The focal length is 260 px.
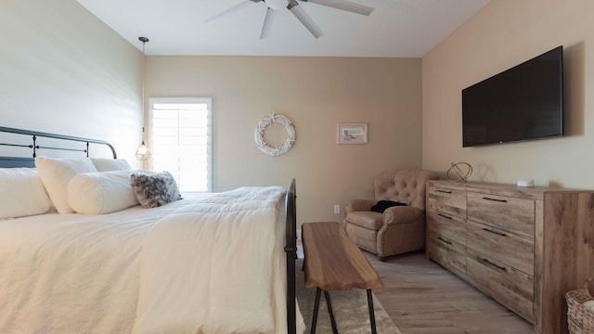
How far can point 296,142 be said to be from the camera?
3900 mm

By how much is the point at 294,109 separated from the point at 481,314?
10.3 ft

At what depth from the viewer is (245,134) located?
3891mm

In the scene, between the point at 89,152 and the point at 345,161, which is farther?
the point at 345,161

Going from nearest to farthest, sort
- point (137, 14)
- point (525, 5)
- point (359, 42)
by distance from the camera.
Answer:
point (525, 5)
point (137, 14)
point (359, 42)

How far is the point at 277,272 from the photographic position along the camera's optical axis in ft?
3.98

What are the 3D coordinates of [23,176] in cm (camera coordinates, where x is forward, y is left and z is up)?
(175, 186, -7)

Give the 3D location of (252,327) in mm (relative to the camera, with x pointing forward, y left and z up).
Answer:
(1162, 200, -730)

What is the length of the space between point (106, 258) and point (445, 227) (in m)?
2.84

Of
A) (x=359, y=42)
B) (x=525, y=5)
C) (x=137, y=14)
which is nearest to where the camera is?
(x=525, y=5)

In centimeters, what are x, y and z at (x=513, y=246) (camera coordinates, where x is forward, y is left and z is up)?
(185, -156, -57)

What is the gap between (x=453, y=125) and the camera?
3279 mm

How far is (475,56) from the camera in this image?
9.45 feet

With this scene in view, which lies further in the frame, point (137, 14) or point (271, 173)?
point (271, 173)

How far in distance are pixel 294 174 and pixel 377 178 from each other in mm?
1224

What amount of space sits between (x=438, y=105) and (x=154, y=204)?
12.1ft

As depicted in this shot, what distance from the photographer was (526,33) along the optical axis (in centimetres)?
225

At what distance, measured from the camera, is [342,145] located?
392 cm

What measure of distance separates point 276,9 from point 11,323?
263 centimetres

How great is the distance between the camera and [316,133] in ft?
12.8

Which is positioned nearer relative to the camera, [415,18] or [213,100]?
[415,18]

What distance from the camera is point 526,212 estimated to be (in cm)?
175

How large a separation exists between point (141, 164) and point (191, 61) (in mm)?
1712
